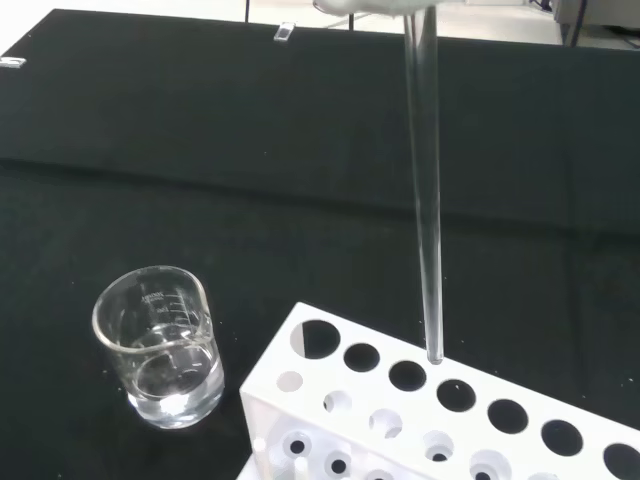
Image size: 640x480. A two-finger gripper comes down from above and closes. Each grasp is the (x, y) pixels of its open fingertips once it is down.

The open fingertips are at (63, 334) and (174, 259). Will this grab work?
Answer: No

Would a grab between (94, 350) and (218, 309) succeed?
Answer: Yes

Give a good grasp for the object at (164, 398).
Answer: [[89, 361], [225, 308]]

